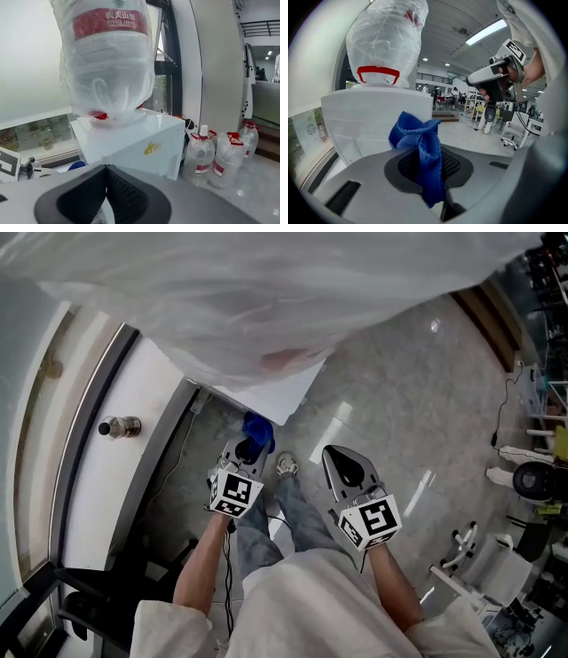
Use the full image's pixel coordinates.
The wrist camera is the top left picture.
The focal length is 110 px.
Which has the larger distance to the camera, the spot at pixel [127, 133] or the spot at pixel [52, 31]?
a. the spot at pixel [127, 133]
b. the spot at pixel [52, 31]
b.
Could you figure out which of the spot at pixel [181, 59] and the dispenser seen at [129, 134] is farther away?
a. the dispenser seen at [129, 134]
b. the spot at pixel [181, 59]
b.
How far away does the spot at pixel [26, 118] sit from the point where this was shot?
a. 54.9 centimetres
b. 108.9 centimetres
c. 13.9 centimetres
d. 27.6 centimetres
a.
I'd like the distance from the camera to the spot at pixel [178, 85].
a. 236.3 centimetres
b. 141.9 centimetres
b.
